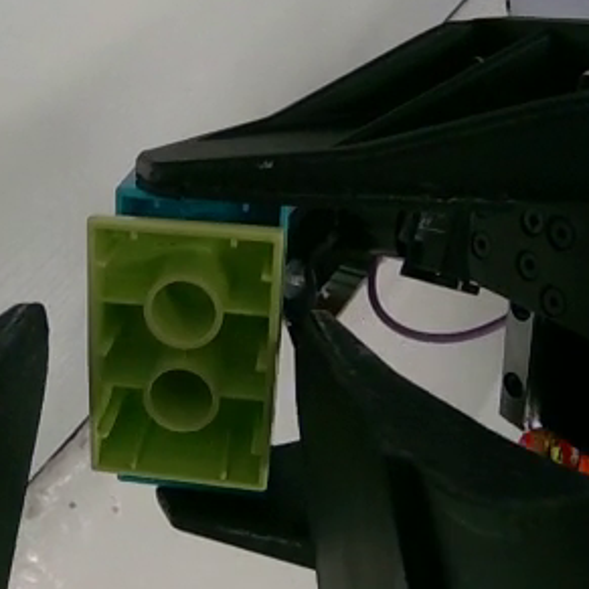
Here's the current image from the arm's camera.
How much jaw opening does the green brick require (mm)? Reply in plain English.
My estimate is 31 millimetres.
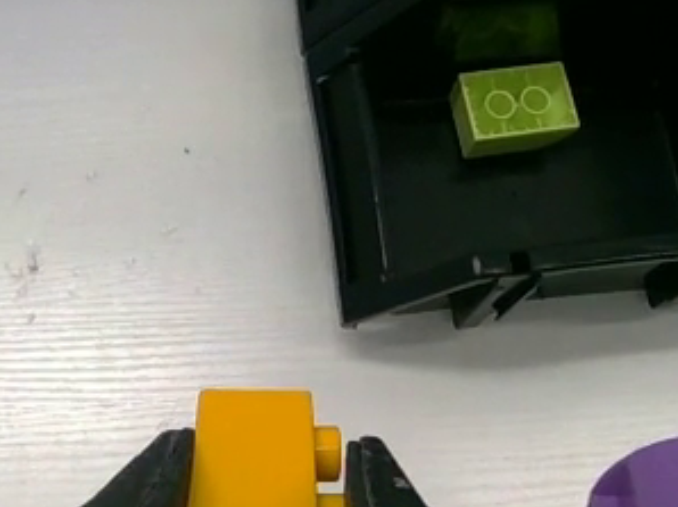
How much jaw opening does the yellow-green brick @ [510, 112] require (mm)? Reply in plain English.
My estimate is 36 millimetres.
